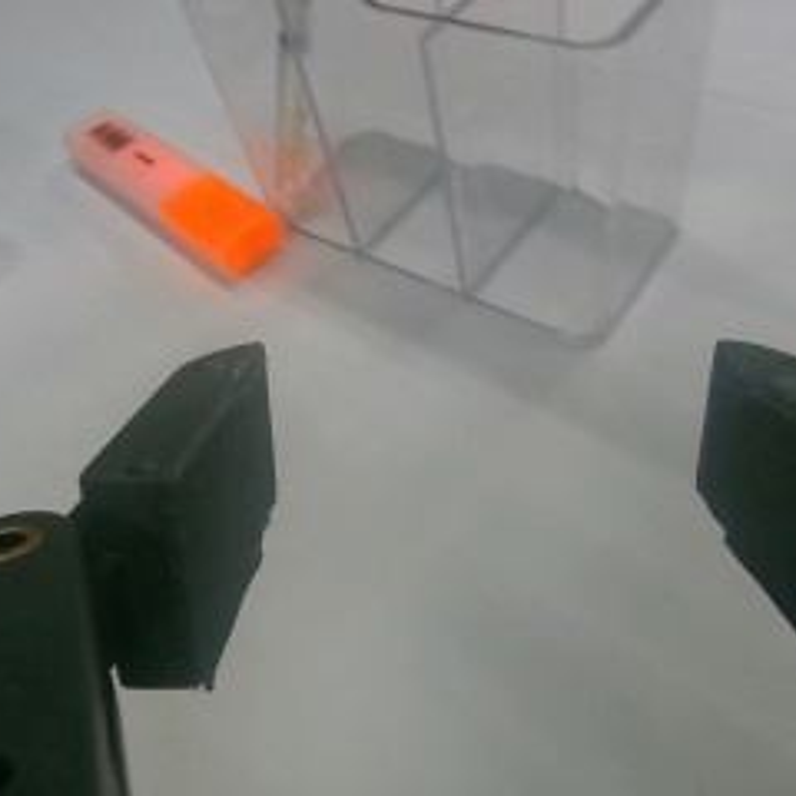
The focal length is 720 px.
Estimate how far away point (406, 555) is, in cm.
17.2
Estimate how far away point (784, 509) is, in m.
0.09
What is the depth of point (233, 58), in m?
0.20
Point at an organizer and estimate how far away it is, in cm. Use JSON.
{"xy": [465, 127], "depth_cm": 16.4}
